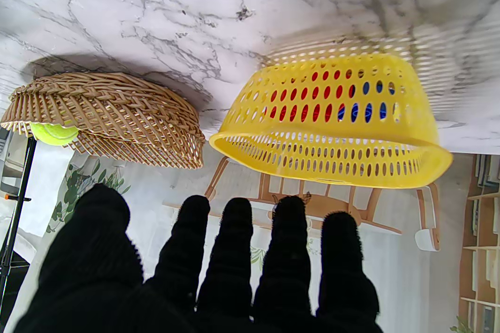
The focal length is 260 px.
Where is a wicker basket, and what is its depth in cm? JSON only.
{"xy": [135, 121], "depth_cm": 26.0}
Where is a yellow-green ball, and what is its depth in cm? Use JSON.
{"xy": [54, 134], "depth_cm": 36.1}
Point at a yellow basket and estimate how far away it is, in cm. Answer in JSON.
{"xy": [329, 122], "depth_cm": 14.7}
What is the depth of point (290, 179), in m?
0.69
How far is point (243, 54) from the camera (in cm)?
20.1
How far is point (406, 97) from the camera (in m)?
0.15
